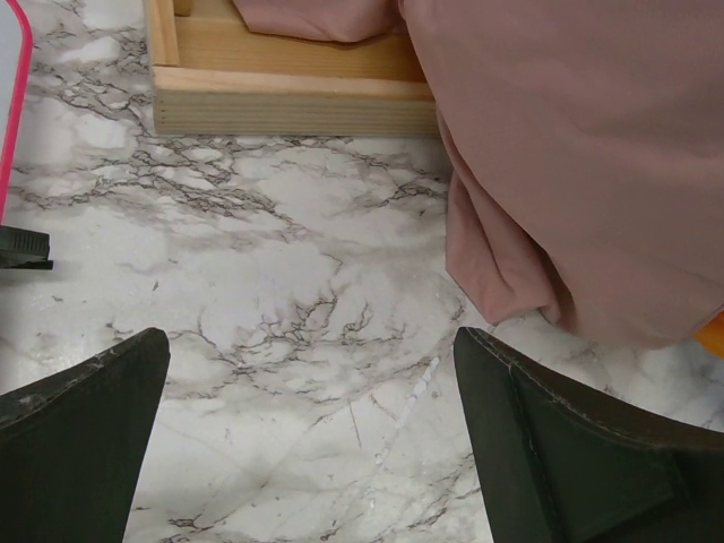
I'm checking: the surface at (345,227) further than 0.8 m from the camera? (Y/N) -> N
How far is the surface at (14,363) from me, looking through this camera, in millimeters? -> 262 mm
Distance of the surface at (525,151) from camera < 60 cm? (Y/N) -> Y
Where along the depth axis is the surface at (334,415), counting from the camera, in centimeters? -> 32.3 cm
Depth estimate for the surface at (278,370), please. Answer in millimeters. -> 317 mm
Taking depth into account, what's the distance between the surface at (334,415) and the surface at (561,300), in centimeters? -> 19.3 cm
